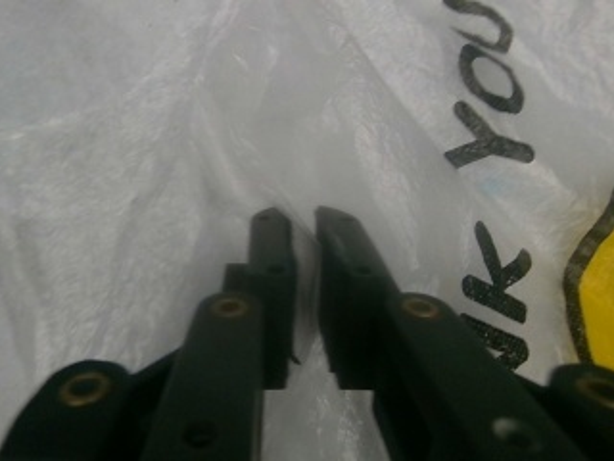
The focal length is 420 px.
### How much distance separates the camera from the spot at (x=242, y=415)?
5.0 cm

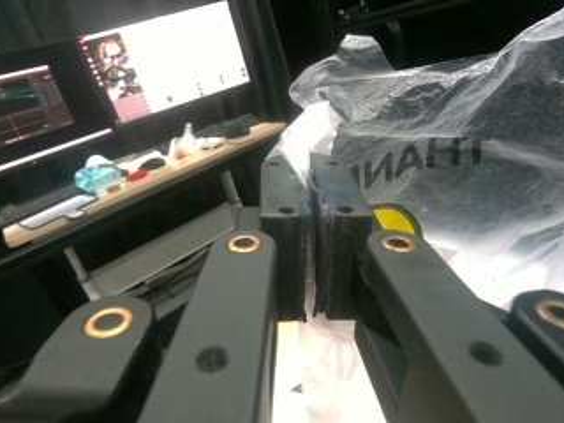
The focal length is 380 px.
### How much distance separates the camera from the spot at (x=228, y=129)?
153.9 cm

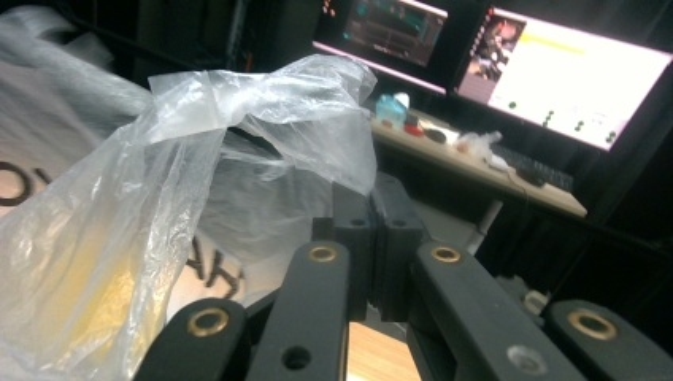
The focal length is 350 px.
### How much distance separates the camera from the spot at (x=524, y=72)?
128.2 cm

